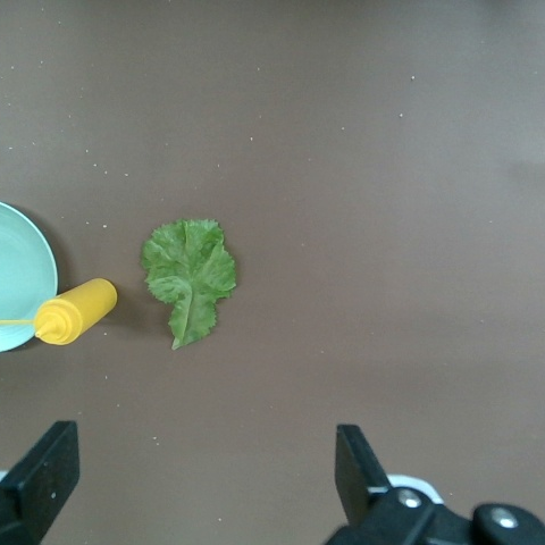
The yellow squeeze bottle sits 0.31m from the gripper's fingertips.
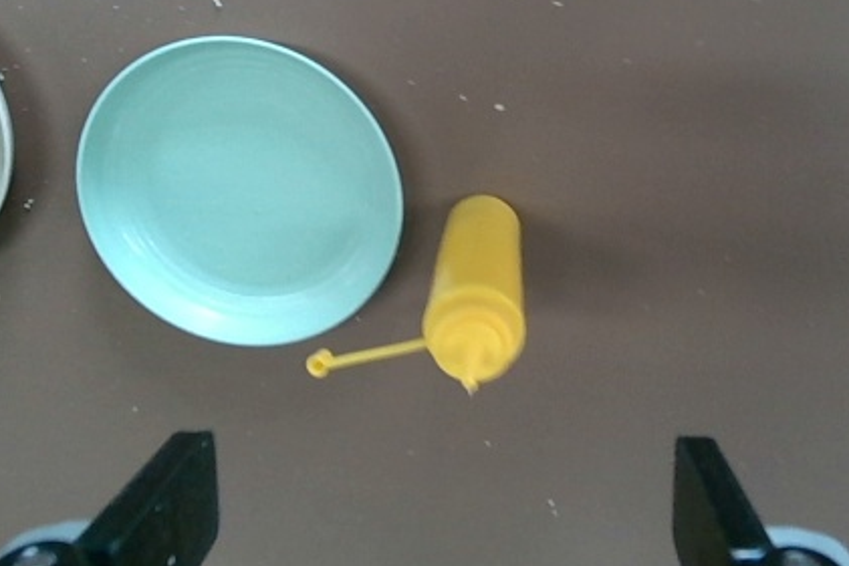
The yellow squeeze bottle at <474, 323> sits 0.20m from the gripper's fingertips.
